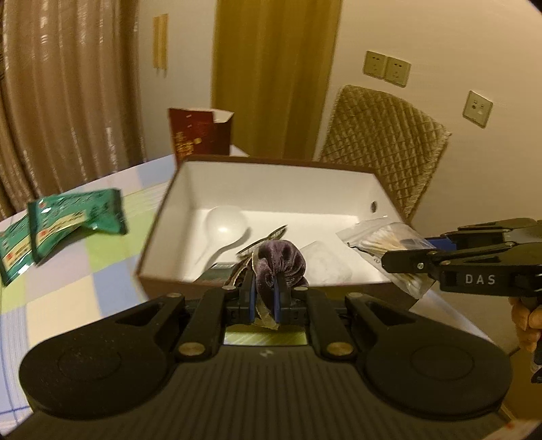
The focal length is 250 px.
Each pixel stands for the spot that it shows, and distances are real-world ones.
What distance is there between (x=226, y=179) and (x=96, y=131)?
3.572ft

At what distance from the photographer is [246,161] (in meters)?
0.40

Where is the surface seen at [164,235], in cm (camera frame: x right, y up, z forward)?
(-12.7, -2.6, 29.3)

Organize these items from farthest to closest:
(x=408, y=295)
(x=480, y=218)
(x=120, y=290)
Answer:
1. (x=480, y=218)
2. (x=120, y=290)
3. (x=408, y=295)

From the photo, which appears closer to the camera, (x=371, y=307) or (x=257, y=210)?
(x=371, y=307)

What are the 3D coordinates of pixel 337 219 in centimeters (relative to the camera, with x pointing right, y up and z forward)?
(13.3, -0.9, 46.6)

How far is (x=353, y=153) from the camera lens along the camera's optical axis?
0.81m

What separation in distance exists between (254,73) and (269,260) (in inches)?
22.96

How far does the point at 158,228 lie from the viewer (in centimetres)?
27.1

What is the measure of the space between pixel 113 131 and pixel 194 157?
1.05 metres

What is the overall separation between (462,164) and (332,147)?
1.514 feet

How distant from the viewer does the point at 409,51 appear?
0.54m

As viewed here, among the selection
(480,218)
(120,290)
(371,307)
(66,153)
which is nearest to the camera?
(371,307)

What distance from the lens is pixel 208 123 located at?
0.42 m

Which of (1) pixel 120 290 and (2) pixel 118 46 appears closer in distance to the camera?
(1) pixel 120 290

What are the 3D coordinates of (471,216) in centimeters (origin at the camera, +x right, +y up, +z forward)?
(65.3, -0.4, 60.9)

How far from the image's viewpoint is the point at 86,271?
1.042 feet

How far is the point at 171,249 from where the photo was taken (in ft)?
1.05

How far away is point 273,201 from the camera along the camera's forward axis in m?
0.44

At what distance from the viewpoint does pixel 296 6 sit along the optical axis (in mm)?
500

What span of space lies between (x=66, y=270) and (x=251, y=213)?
13.53 inches

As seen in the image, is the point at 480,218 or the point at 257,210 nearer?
the point at 257,210

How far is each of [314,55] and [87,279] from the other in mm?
794
